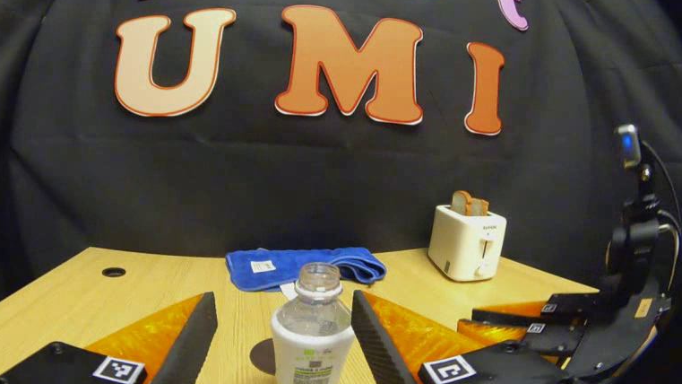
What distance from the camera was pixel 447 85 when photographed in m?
0.640

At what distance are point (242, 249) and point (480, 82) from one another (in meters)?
0.751

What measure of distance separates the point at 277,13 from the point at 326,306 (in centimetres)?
64.1

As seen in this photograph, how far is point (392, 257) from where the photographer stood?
662 mm

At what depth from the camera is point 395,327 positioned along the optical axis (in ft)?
0.362

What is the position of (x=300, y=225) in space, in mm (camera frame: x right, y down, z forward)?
(-88, 86, 629)

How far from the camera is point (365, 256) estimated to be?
578 mm

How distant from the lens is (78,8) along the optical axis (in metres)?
0.350

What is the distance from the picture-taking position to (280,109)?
55.0cm

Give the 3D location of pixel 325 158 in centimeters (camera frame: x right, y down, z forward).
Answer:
(-3.2, -8.1, 60.9)

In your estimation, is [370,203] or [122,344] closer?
[122,344]

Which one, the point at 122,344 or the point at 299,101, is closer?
the point at 122,344

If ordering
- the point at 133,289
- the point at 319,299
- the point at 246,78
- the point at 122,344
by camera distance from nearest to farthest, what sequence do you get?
the point at 122,344
the point at 319,299
the point at 133,289
the point at 246,78

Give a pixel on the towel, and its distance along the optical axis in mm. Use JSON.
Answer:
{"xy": [291, 267], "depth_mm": 561}

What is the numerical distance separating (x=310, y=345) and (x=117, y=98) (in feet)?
2.113

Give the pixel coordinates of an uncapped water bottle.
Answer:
(305, 357)

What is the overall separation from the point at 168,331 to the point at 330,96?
1.875 ft

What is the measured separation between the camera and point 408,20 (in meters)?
0.593

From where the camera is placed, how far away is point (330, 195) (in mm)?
631
